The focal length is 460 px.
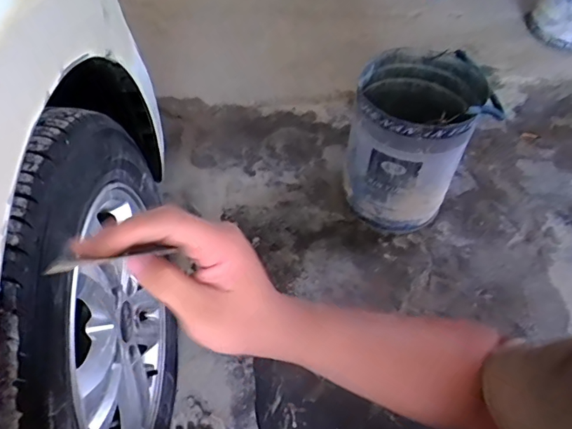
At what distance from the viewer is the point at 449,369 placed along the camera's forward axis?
0.46 m

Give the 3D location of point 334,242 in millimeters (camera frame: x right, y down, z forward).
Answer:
(115, 68, 1110)

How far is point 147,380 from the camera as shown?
75.1 centimetres

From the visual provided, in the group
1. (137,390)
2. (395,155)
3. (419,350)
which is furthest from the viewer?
(395,155)

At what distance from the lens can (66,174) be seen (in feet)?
1.62

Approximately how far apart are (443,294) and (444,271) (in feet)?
0.23

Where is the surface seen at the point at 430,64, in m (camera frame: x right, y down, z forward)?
(0.314, -0.327, 1.011)

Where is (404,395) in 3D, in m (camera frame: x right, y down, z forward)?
(0.114, 0.174, 0.447)

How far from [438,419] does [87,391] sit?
1.257 ft

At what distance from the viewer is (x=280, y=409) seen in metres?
0.63

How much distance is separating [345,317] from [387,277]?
0.72 m

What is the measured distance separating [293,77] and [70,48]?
1.03 metres

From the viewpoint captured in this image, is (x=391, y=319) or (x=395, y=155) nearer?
(x=391, y=319)

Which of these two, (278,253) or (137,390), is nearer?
(137,390)

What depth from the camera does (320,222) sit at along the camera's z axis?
114.8 cm

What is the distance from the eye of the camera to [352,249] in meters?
1.11

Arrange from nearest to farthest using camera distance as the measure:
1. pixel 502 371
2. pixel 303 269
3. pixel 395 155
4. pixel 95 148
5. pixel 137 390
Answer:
pixel 502 371, pixel 95 148, pixel 137 390, pixel 395 155, pixel 303 269

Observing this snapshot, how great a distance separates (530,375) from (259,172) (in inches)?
38.75

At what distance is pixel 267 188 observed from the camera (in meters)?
1.26

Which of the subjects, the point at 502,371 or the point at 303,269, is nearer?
the point at 502,371

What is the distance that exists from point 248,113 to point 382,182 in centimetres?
49.0

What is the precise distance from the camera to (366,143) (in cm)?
97.0

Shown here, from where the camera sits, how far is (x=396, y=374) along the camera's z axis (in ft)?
1.45
